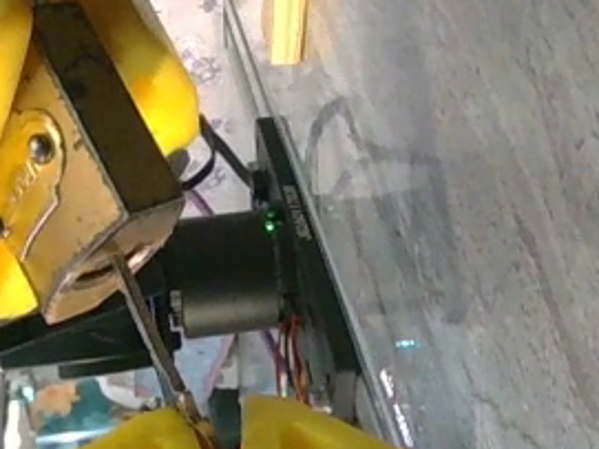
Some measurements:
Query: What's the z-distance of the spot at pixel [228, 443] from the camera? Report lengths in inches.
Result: 3 inches.
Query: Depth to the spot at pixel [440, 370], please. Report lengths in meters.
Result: 0.25 meters.
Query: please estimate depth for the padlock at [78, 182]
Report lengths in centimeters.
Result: 9 centimeters.
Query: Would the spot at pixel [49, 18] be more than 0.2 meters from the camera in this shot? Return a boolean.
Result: False
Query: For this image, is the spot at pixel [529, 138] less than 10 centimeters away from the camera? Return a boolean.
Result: False
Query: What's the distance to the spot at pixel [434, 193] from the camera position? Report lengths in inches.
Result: 9 inches.
